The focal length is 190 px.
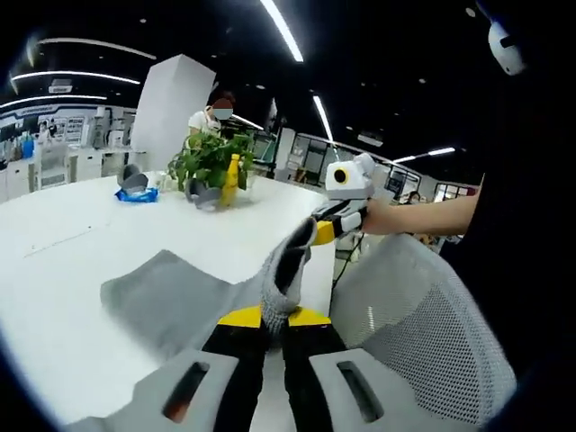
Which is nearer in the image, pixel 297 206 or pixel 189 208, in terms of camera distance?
pixel 189 208

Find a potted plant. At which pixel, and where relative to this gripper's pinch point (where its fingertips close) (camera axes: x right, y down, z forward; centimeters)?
(205, 160), offset (-29.1, -27.7, 55.3)

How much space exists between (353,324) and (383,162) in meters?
5.89

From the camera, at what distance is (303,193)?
61.53 inches

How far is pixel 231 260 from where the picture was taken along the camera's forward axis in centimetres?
40.5

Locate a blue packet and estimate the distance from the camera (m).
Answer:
[137,196], 0.535 m

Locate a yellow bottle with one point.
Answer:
(230,178)

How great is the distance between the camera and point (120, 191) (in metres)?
0.51

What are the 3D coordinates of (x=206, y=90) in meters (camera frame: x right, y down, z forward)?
(-1.480, -2.552, 2.946)

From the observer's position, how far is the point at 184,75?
2335 mm

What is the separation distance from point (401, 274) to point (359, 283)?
10.3cm

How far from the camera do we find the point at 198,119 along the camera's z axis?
57.53 inches

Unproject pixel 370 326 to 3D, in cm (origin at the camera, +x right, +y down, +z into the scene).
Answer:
(13.7, 16.5, 23.6)

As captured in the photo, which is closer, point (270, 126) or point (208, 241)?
point (208, 241)

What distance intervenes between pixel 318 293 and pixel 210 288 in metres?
0.21

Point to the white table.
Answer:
(63, 261)

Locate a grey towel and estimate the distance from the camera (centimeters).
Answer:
(171, 297), 24.8 centimeters

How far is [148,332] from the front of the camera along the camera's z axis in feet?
0.56

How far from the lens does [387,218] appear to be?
0.32 m

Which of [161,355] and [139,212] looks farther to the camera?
[139,212]

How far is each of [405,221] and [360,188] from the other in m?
0.14

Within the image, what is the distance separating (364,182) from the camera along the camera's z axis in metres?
0.28
